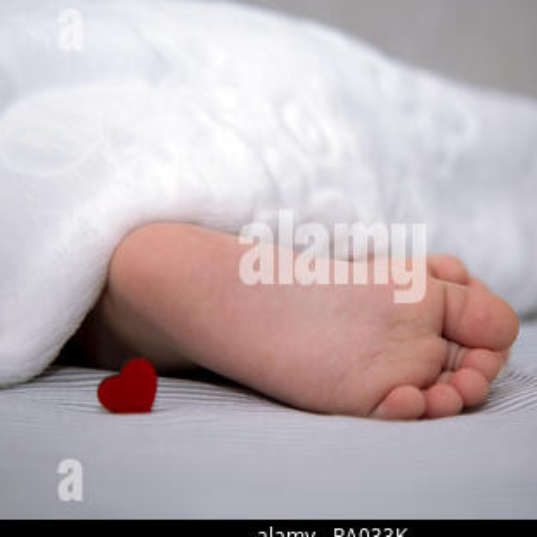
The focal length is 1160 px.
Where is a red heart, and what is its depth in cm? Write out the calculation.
Pixel: (129, 388)
Edges: (104, 406), (155, 371)
Size in the image = sqrt((155 - 104)**2 + (406 - 371)**2) = 62 px
Real size ~ 1.9 cm
Depth = focal length * real size / size in the image = 1160 * 1.9 / 62 = 35.5 cm
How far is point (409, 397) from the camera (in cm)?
35.3
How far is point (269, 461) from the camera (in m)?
0.316
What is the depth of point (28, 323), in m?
0.375
